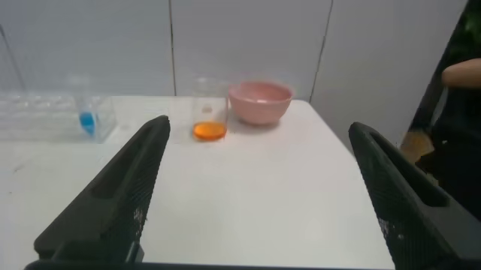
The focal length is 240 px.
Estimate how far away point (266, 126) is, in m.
0.565
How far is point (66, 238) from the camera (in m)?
0.060
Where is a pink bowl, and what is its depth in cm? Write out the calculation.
Position in the image: (259, 108)
Edge pixels: (231, 103), (289, 103)
Apparent size = 289 - 231 = 58 px
Physical size ≈ 12.5 cm
Depth = focal length · physical size / apparent size = 240 · 12.5 / 58 = 51.7 cm
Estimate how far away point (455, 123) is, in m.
0.864
